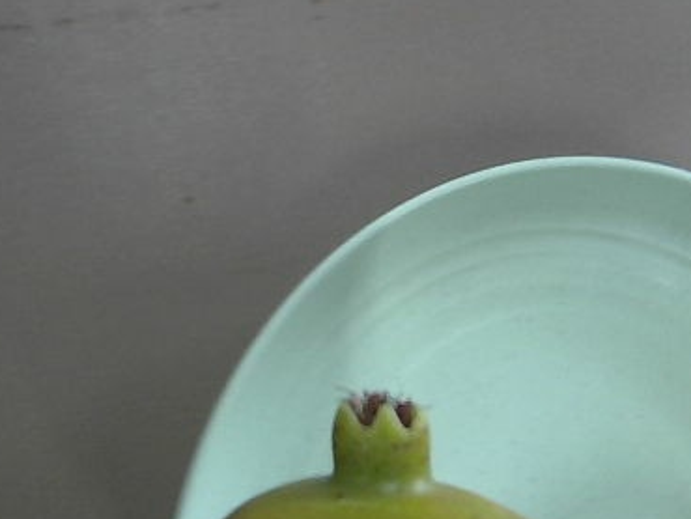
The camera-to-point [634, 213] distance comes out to 256 millimeters.
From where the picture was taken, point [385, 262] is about 231 millimeters away.
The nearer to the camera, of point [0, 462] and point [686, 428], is point [0, 462].
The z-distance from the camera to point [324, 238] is 251 millimeters.
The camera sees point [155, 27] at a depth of 249 millimeters.
